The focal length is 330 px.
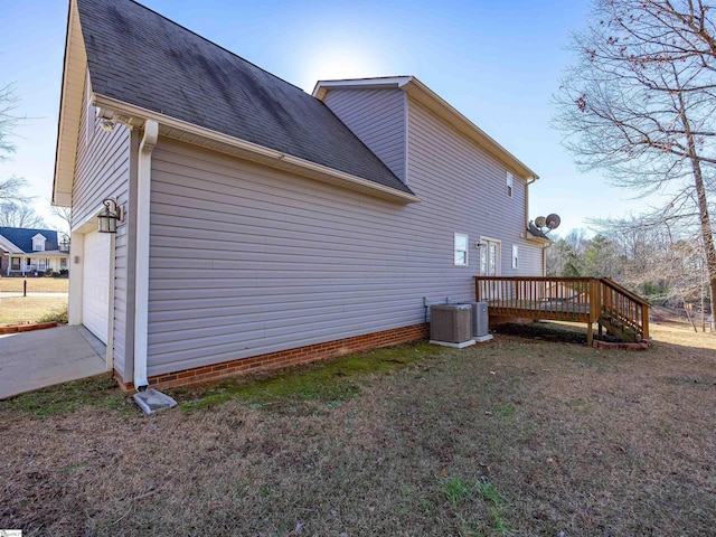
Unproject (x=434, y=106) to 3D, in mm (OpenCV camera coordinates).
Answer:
(1982, -4182, 8570)

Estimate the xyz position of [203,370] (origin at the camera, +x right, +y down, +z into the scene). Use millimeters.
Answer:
(-2075, 1371, 4438)

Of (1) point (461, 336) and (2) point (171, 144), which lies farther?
(1) point (461, 336)

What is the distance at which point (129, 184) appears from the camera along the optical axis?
12.9ft

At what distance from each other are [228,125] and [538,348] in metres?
7.70

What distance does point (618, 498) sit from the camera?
2.37m

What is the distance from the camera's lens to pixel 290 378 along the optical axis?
491 centimetres

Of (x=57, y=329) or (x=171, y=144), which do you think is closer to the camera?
(x=171, y=144)

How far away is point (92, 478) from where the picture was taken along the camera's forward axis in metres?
2.42

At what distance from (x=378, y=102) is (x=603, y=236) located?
833 cm

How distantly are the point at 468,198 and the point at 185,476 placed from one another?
975 centimetres

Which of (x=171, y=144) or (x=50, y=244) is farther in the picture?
(x=50, y=244)

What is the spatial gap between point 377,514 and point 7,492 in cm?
248

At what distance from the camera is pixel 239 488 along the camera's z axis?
2.38 m

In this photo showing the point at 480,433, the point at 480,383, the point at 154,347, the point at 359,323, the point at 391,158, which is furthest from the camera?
the point at 391,158

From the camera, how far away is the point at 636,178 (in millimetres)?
8789

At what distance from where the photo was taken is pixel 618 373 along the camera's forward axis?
222 inches

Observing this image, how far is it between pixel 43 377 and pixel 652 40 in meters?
12.1

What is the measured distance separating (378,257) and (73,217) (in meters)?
8.42

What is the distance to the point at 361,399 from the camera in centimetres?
418

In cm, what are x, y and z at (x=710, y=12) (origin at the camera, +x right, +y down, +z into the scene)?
(669, -484, 628)

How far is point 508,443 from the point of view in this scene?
123 inches

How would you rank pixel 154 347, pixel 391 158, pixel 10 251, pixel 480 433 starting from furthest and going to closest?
1. pixel 10 251
2. pixel 391 158
3. pixel 154 347
4. pixel 480 433
